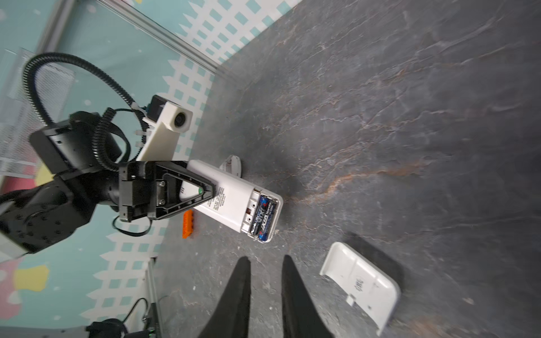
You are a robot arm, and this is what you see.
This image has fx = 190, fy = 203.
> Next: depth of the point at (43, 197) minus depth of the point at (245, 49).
-27.8 cm.
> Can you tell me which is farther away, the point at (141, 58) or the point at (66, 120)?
The point at (141, 58).
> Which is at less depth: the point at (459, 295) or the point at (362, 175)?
The point at (459, 295).
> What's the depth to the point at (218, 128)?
52.0 cm.
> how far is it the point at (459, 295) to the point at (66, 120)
39.9 cm.
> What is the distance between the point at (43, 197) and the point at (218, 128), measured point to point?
34.5 cm.
